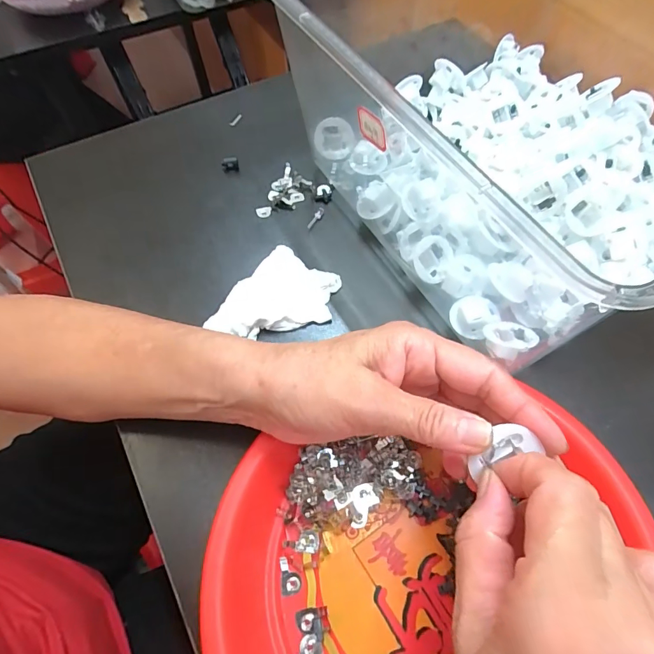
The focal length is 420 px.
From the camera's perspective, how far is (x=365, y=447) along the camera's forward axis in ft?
0.822

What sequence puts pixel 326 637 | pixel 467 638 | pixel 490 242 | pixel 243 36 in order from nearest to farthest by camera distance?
pixel 467 638, pixel 326 637, pixel 490 242, pixel 243 36

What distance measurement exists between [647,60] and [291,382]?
444 mm

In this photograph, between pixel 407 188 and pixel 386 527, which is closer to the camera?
pixel 386 527

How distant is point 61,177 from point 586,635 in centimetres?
48.2

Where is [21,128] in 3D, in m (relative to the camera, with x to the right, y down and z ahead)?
(-0.531, -0.347, 0.760)

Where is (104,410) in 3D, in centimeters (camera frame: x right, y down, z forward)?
(-13.1, 4.9, 24.9)

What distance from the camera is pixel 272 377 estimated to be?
0.644 feet

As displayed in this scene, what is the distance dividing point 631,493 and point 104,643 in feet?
1.242

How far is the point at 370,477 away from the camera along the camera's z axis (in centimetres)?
24.6

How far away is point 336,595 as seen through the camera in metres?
0.220

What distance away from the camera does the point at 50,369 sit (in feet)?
0.793

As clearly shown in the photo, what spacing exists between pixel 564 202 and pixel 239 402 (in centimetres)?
25.8

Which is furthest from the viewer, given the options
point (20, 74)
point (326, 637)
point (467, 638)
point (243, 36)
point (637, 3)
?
point (243, 36)

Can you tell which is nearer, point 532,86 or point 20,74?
point 532,86

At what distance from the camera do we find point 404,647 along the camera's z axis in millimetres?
206

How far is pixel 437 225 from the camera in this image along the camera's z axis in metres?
0.327

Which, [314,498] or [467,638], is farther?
[314,498]

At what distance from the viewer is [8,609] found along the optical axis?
280 mm

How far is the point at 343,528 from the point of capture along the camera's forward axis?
235mm

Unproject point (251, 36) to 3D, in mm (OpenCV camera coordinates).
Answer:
(-108, -420, 620)

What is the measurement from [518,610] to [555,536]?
0.025m

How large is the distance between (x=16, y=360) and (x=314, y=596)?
0.217m
